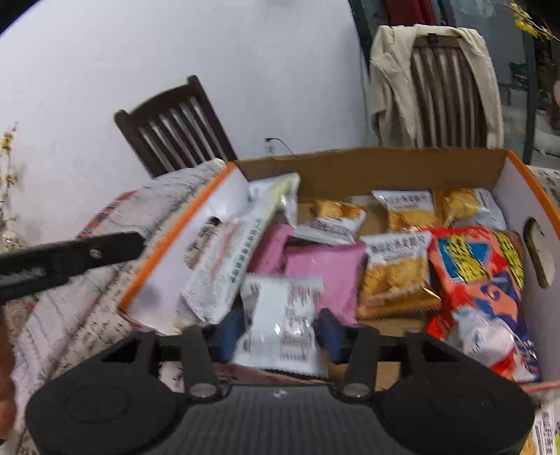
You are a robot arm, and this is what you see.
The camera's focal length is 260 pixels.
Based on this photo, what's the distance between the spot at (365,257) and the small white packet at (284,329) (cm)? around 11.6cm
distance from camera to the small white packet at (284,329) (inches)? around 4.9in
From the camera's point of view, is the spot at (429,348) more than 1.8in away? yes
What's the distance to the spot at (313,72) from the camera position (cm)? around 127.2cm
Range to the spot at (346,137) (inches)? around 59.3in
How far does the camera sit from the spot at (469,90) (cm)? around 63.2cm
